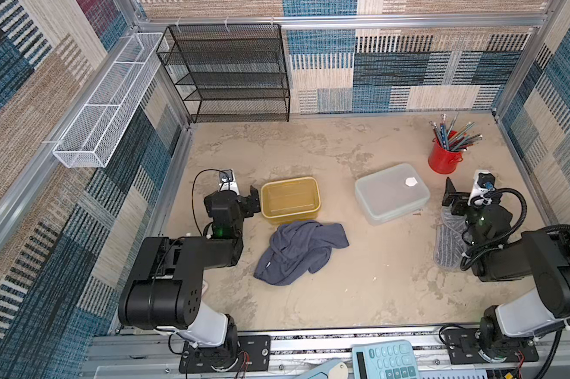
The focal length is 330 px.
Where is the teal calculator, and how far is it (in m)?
(377, 365), 0.715 m
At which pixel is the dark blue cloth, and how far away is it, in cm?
(293, 249), 86.1 cm
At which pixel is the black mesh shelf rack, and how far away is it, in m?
(217, 72), 1.113 m
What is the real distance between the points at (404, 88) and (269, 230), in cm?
68.6
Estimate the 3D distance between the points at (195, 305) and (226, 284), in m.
0.402
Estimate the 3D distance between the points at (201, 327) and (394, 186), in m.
0.602
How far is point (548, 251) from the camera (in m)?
0.500
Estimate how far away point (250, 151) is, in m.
1.137
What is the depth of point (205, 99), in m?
1.195
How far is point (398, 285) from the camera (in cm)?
84.5
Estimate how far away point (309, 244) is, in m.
0.862
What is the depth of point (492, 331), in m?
0.671
